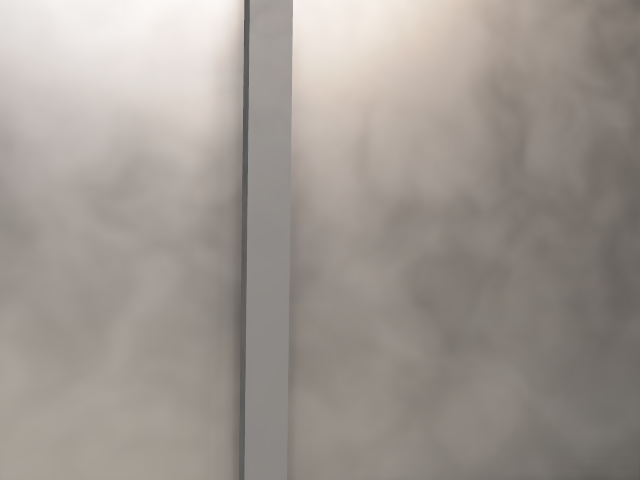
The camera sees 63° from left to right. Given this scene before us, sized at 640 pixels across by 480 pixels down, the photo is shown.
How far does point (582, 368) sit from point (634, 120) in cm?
19.4

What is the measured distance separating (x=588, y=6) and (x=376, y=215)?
0.752 ft

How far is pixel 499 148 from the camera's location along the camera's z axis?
0.38 meters

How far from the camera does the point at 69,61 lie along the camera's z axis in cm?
31.6

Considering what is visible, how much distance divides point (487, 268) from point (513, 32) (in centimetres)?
17.2

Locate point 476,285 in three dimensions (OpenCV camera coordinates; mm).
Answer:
(112, 33, 378)

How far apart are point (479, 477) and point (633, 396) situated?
0.461 ft

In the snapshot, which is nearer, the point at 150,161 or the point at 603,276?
the point at 150,161

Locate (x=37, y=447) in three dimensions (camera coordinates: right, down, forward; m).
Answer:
(-0.169, 0.124, 0.316)

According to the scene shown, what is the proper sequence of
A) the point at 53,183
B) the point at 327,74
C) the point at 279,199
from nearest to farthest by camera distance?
the point at 279,199 < the point at 53,183 < the point at 327,74

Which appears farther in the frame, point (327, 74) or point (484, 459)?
point (484, 459)

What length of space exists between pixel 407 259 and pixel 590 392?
18.1 centimetres

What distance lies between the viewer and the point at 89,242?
0.32m

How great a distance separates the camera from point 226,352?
1.114 feet

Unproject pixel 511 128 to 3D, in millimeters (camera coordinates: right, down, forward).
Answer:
(139, -81, 382)

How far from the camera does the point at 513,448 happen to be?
0.39 metres

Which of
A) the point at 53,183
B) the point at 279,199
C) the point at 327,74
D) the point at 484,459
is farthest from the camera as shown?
the point at 484,459

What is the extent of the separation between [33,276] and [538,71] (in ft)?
1.21

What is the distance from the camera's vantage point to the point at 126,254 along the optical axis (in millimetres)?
325

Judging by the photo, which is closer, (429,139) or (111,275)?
(111,275)

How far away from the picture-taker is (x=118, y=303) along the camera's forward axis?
324 millimetres

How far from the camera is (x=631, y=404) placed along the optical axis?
409 mm

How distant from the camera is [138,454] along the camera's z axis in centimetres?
32.9
